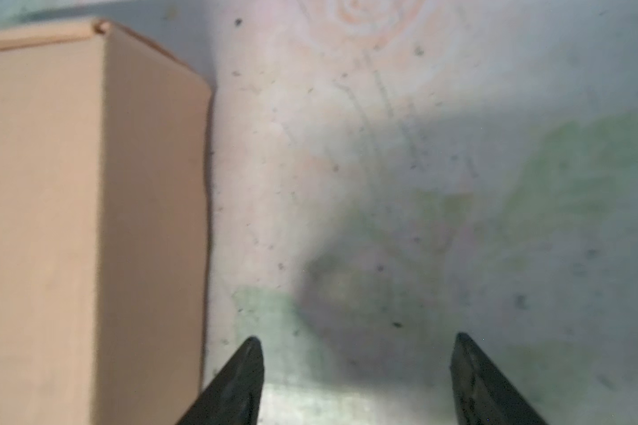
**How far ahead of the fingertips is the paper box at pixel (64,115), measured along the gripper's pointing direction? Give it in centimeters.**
2.4 centimeters

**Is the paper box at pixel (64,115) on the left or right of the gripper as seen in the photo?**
Left

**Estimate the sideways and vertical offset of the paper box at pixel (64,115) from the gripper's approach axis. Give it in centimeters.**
8.1 centimeters left / 6.4 centimeters up

